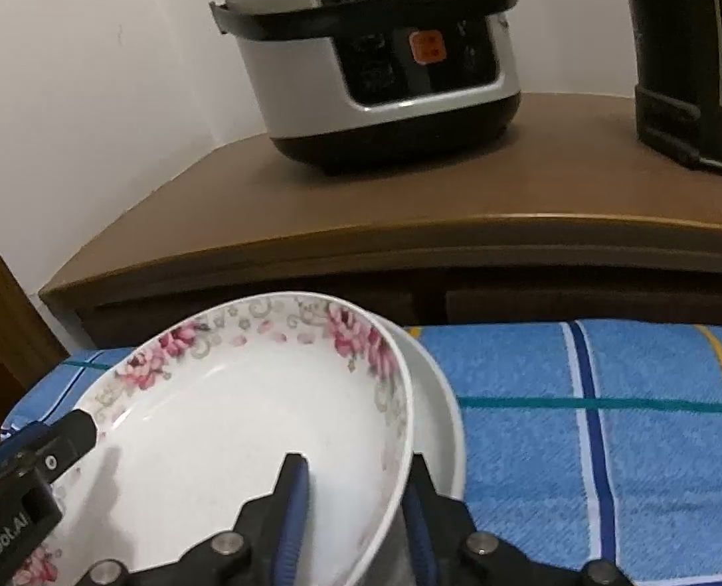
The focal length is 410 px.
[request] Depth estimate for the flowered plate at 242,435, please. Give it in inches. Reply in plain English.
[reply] From the viewpoint of this photo, the flowered plate at 242,435 is 6.1in away.
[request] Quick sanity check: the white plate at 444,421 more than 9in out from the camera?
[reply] No.
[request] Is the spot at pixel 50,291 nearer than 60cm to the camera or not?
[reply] Yes.
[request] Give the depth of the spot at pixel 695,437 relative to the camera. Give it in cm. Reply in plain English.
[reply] Measured from the camera, the spot at pixel 695,437 is 11.2cm away.
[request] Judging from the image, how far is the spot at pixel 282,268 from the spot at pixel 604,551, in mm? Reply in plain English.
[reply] As the crow flies, the spot at pixel 282,268 to the spot at pixel 604,551 is 211mm.
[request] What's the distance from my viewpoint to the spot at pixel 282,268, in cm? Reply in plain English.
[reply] Measured from the camera, the spot at pixel 282,268 is 23.5cm away.
